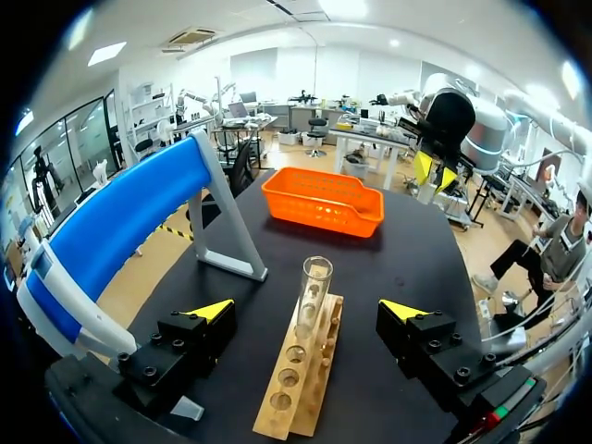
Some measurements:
What is the depth value of the test tube at (315, 281), in cm? -> 13.3 centimeters.
Who is nearer to the camera, the wooden rack at (296, 388) or the spot at (186, 244)? -> The wooden rack at (296, 388).
Estimate, in the real 3D scene, the distance from the spot at (302, 78) to the wooden rack at (296, 388). Report lengths in cm. -> 561.7 centimeters.
I'd like the distance from the camera to the spot at (333, 171). Report lengths in cm. -> 261.6 centimeters.
60 centimeters — is the spot at (356, 338) closer than that to the camera? Yes or no? -> Yes.
Could you check which is nearer to the camera, the spot at (314, 334) or the spot at (302, 78)? -> The spot at (314, 334).
From the camera, how far is the spot at (363, 266), in cm? -> 39.5 centimeters.
Check whether the distance from the camera to the spot at (467, 292) exceeds 20 centimeters. Yes or no? -> Yes.
